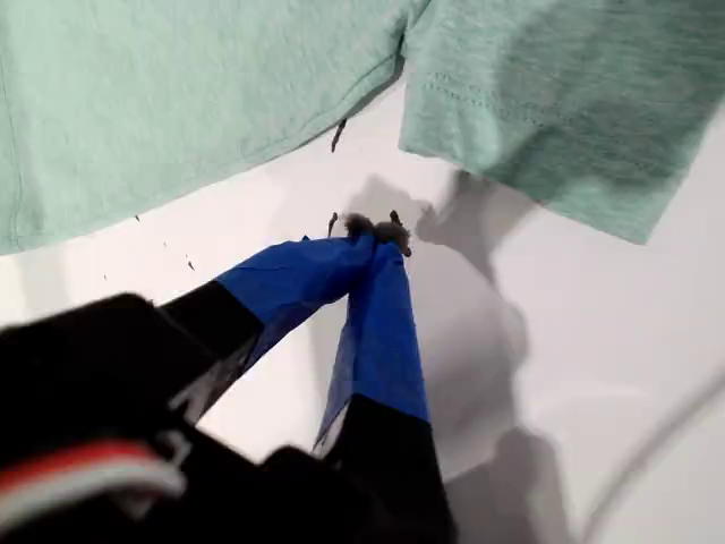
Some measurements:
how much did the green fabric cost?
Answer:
i can't tell its price from a photo.
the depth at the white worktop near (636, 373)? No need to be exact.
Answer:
148 millimeters
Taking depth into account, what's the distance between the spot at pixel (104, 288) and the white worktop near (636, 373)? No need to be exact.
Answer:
217 millimeters
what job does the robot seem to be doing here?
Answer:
picking up dark bits of debris
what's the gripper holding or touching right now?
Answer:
a small dark fuzzy clump
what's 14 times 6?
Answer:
14 times 6 is 84.
